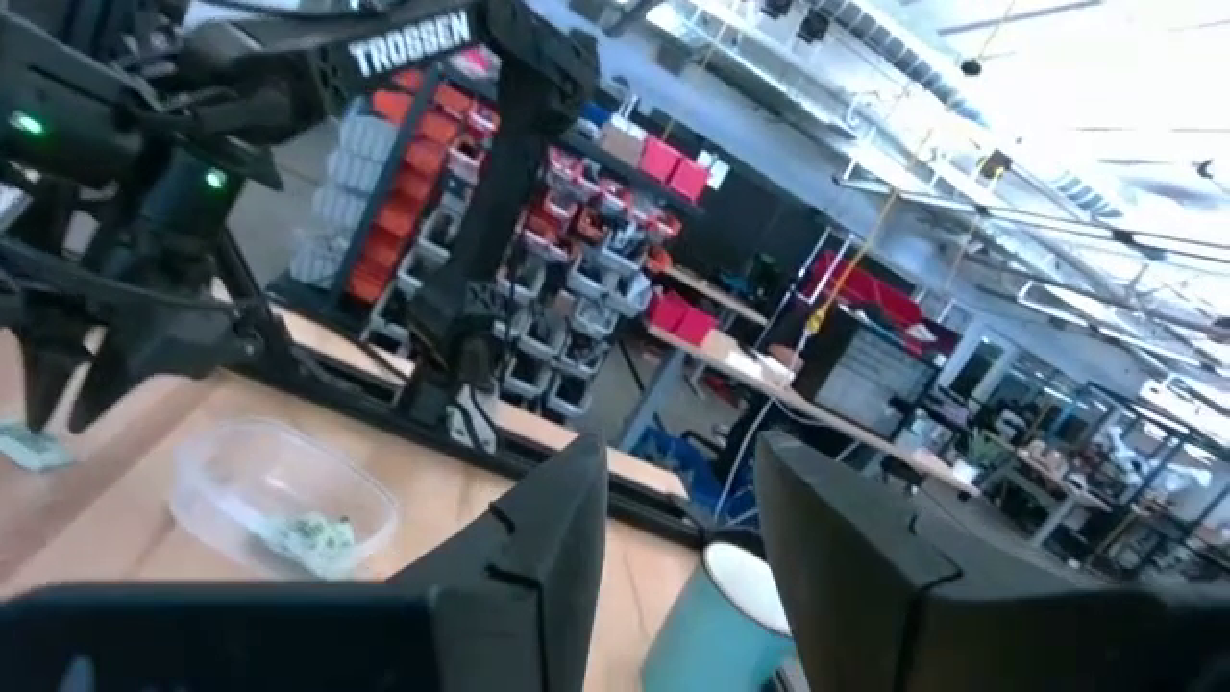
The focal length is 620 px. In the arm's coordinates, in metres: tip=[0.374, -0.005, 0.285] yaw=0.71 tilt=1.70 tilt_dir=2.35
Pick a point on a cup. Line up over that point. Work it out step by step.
Cup: at (723, 642)
Spot straight below the gripper: below the picture
Error right in the picture ≈ 0.178 m
Error up in the picture ≈ 0.286 m
Picture right, in the arm's axes = (cos(yaw), sin(yaw)) = (cos(0.71), sin(0.71)) = (0.758, 0.652)
Picture up, in the arm's axes = (-sin(yaw), cos(yaw)) = (-0.652, 0.758)
Move = error right * picture right + error up * picture up = 0.178 * (0.758, 0.652) + 0.286 * (-0.652, 0.758) = (-0.052, 0.333) m
Target = tip + move = (0.374, -0.005) + (-0.052, 0.333) = (0.322, 0.328) m
Length of the move = sqrt((-0.052)^2 + 0.333^2) = 0.337 m
Already lined up (within 0.02 m)? 0.337 >= 0.02, so no
